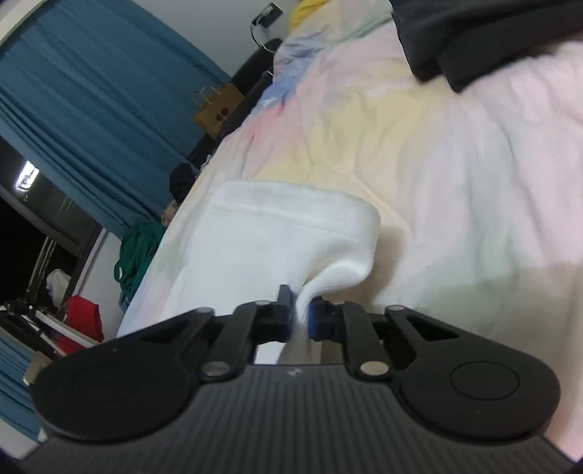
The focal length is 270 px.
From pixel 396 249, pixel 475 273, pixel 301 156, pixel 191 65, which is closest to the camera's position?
pixel 475 273

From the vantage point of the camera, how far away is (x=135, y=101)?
1446 mm

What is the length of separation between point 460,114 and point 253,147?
0.366 meters

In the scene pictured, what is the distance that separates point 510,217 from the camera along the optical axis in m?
0.116

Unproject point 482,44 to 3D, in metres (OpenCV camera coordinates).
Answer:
(0.168, -0.166, 0.158)

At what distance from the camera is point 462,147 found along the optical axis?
0.525 feet

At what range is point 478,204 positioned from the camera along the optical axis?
136mm

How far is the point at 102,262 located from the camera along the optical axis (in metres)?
1.425

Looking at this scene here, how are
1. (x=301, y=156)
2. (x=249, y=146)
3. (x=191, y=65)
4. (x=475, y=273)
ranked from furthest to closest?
(x=191, y=65) → (x=249, y=146) → (x=301, y=156) → (x=475, y=273)

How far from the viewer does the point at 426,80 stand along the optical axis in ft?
0.701

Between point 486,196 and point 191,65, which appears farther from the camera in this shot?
point 191,65

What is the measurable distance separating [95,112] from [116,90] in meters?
0.209

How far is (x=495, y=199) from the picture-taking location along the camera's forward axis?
128mm

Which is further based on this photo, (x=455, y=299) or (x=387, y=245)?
(x=387, y=245)

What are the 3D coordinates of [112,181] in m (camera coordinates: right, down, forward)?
(-1.209, -0.304, 1.465)

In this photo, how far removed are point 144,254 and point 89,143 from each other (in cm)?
87.3

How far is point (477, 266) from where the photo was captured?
12.3 centimetres

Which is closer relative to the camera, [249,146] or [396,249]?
[396,249]

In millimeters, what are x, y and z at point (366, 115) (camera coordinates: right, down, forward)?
(74, -120, 264)

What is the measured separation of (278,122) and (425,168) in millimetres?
315

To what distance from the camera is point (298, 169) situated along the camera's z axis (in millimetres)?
322

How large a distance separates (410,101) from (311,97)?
20.0 centimetres

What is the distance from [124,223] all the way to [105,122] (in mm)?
699
